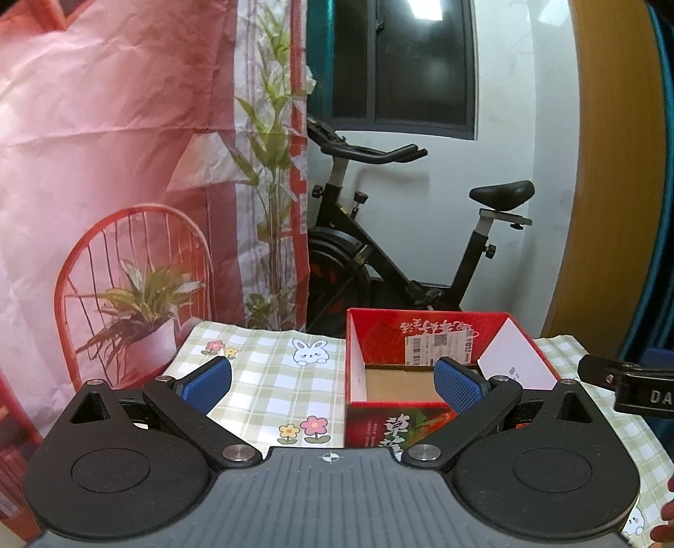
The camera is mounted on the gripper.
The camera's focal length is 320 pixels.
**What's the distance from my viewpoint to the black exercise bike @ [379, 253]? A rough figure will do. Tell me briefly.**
I'd say 1.2 meters.

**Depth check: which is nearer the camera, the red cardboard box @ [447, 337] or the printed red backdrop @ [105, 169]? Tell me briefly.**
The printed red backdrop is in front.

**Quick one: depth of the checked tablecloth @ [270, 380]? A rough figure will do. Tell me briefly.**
0.5 meters.

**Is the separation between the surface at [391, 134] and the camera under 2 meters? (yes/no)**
Yes.

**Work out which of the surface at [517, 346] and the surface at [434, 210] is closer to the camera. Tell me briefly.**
The surface at [517, 346] is closer.

